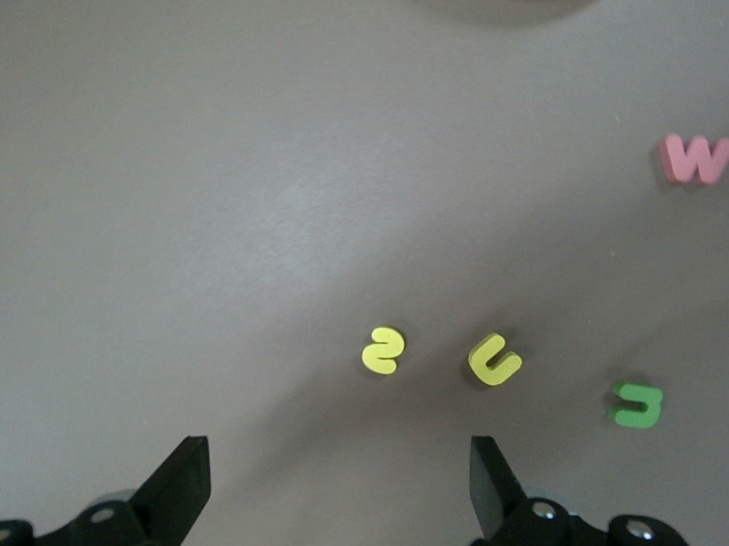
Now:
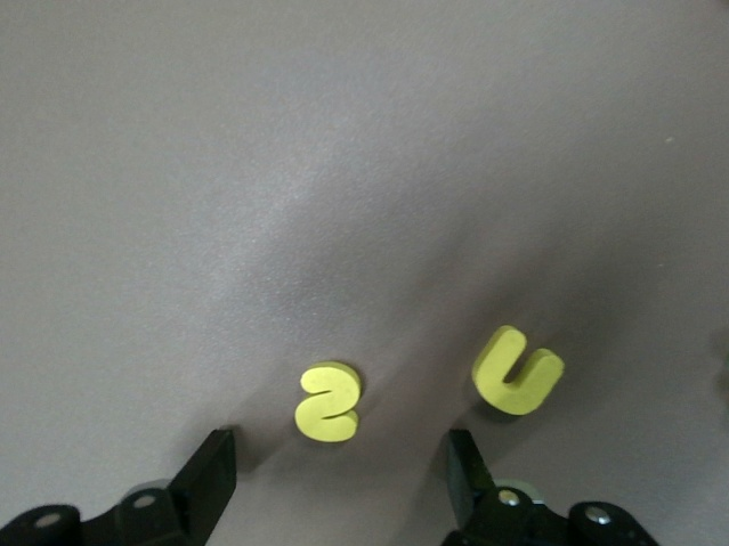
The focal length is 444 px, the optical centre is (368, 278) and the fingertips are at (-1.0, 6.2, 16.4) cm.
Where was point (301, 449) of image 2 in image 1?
[358, 375]
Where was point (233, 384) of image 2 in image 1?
[330, 326]
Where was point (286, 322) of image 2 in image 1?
[370, 296]
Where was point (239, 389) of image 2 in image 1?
[332, 330]
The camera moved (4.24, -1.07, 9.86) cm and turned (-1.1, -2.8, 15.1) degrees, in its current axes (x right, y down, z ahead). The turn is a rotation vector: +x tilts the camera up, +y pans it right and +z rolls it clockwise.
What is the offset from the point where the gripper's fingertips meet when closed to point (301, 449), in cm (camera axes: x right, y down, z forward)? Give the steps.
Match in image 1: (358, 375)
Lens distortion: small
Without the rotation = (358, 375) rotated by (1.1, 2.8, -15.1) degrees = (404, 363)
Shift in x = 404 - 301 = 103 px
Pixels from centre = 404 - 368 = 36 px
Depth = (focal length * move right - pixels from centre * move ahead) / shift = (444 * 4.24 - 36 * 9.86) / 103 = (1882.56 - 354.96) / 103 = 1527.6 / 103 = 14.8 cm
Right of the camera = (x - centre x) * depth / focal length = (301 - 368) * 14.8 / 444 = -2.2 cm
Down from the camera = (y - centre y) * depth / focal length = (449 - 278) * 14.8 / 444 = 5.7 cm
From the fingertips = (right, down, depth) - fingertips = (-2.2, 5.7, 14.8) - (-1.0, 6.2, 16.4) = (-1.2, -0.5, -1.6) cm
Is that point where the fingertips would close? yes
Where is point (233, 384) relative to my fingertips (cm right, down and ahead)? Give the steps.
Match in image 1: (330, 326)
Lens distortion: small
Without the rotation = (330, 326) rotated by (1.1, 2.8, -15.1) degrees = (364, 323)
Shift in x = 364 - 233 = 131 px
Pixels from centre = 364 - 368 = -4 px
Depth = (focal length * move right - pixels from centre * move ahead) / shift = (444 * 4.24 - (-4) * 9.86) / 131 = (1882.56 - (-39.44)) / 131 = 1922 / 131 = 14.7 cm
Right of the camera = (x - centre x) * depth / focal length = (233 - 368) * 14.7 / 444 = -4.5 cm
Down from the camera = (y - centre y) * depth / focal length = (384 - 278) * 14.7 / 444 = 3.5 cm
From the fingertips = (right, down, depth) - fingertips = (-4.5, 3.5, 14.7) - (-1.0, 6.2, 16.4) = (-3.5, -2.7, -1.7) cm
Is that point where the fingertips would close? no
